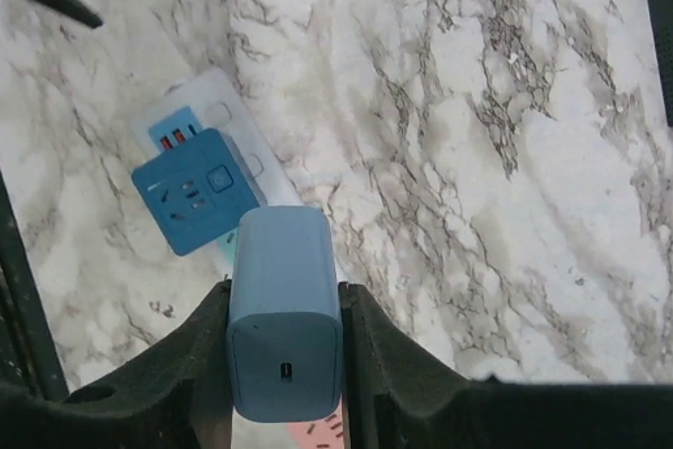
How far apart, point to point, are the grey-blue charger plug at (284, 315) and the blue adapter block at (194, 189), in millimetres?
201 millimetres

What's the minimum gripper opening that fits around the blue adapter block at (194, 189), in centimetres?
It's about 5.9 centimetres across.

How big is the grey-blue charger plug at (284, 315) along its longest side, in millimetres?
Best guess, 60 millimetres.

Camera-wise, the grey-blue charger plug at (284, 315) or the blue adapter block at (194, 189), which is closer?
The grey-blue charger plug is nearer.

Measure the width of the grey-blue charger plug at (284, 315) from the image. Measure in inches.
Best guess: 1.0 inches.

